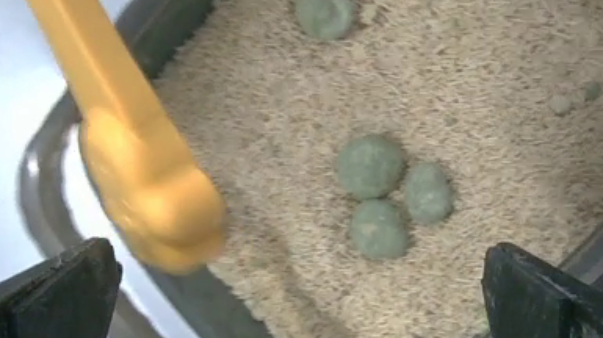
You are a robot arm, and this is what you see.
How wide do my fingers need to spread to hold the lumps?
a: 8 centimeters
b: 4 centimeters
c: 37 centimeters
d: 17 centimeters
b
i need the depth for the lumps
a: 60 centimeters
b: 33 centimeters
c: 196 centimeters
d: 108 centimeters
b
